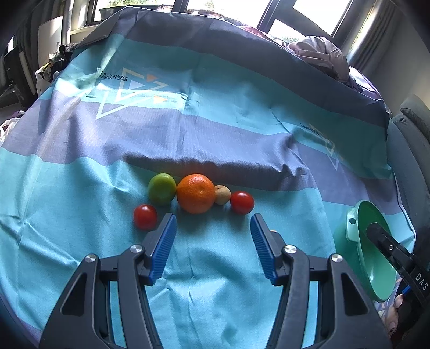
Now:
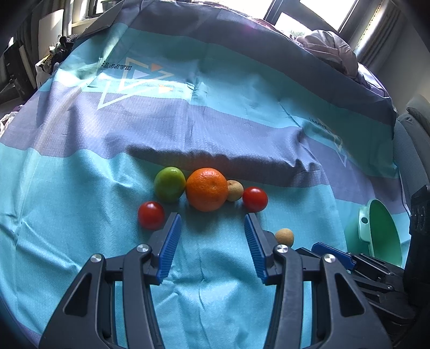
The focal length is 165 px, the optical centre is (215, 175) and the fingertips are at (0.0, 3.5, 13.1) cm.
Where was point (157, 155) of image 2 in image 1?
[150, 162]
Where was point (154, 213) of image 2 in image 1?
[148, 215]
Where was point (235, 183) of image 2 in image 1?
[223, 188]
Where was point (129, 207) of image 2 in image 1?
[126, 209]
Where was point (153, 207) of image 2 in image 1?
[147, 209]
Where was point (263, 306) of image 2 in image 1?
[251, 303]
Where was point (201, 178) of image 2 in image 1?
[190, 183]
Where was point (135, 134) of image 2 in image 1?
[131, 143]
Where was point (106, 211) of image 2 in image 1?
[105, 213]
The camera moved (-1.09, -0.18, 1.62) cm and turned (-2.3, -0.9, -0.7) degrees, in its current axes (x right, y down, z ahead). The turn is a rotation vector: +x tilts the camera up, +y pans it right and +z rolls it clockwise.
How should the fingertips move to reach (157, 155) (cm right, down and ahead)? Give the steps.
Match in image 1: (150, 162)
Lens distortion: small
With the camera's turn undone = (150, 162) rotated by (2.3, 0.9, 0.7) degrees = (153, 155)
Disparity in x = 153 - 157 = -4 px, too small to triangulate
Depth by eye ≈ 17.2 cm
Right of the camera ≈ -6.4 cm
Down from the camera ≈ -2.2 cm
From the fingertips = (right, down, depth) - fingertips = (-6.4, -2.2, 17.2) - (0.0, 3.5, 13.1) = (-6.4, -5.7, 4.1) cm
Between the fingers? no
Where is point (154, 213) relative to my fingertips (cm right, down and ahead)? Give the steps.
Match in image 1: (148, 215)
Lens distortion: small
With the camera's turn undone = (148, 215) rotated by (2.3, 0.9, 0.7) degrees = (151, 207)
Disparity in y = 207 - 213 = -6 px, too small to triangulate
Depth by eye ≈ 14.4 cm
Right of the camera ≈ -5.7 cm
Down from the camera ≈ 3.5 cm
From the fingertips = (right, down, depth) - fingertips = (-5.7, 3.5, 14.4) - (0.0, 3.5, 13.1) = (-5.7, 0.0, 1.3) cm
Between the fingers? no
